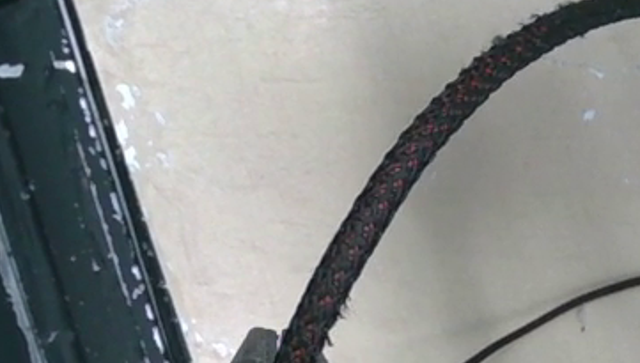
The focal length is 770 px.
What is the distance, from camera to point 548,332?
39.6 centimetres

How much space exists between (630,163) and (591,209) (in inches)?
1.21

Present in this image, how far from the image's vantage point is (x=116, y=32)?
1.302ft

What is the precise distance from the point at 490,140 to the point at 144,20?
186 millimetres

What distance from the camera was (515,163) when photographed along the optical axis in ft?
1.313

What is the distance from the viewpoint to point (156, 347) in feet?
1.256

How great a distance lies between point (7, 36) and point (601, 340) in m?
0.340

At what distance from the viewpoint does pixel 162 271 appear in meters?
0.390

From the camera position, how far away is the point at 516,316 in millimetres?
396

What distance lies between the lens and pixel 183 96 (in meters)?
0.396

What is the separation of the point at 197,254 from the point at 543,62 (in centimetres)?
20.1

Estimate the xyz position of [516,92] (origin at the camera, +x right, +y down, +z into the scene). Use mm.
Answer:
(99, -44, 402)

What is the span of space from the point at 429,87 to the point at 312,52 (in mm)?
62

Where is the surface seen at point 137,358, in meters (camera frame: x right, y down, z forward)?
(-0.093, 0.090, 0.382)

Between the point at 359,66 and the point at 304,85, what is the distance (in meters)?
0.030

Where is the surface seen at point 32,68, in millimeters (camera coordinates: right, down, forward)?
(-145, -57, 390)

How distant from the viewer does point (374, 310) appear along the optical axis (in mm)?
393

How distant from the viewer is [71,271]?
1.259ft
